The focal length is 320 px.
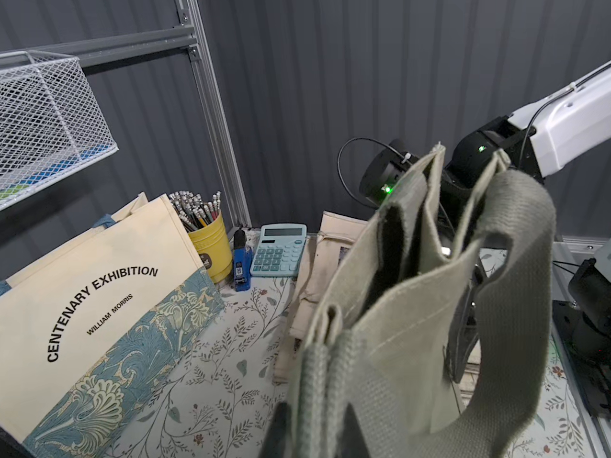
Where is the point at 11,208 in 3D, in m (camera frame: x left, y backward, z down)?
(0.394, -0.439, -0.025)

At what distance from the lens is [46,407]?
419 mm

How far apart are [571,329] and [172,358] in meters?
0.678

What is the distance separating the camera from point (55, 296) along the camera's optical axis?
1.479 ft

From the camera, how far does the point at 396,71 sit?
0.652 metres

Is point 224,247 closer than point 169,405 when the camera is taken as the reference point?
No

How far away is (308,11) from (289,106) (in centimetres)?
18.1

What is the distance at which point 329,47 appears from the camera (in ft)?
2.190

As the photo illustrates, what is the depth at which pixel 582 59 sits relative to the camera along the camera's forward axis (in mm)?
552

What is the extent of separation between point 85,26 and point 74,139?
0.234 m

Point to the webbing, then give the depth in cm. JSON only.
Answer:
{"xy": [317, 399], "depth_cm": 7.2}

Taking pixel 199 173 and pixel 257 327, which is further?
pixel 199 173

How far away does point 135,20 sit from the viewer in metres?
0.587

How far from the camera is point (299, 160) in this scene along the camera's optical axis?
82.3 cm

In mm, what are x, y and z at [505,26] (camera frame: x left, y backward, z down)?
(-351, -564, -331)

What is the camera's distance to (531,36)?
1.833 ft

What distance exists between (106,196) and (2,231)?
0.158 meters

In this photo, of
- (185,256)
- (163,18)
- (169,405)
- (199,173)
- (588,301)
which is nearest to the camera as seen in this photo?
(588,301)
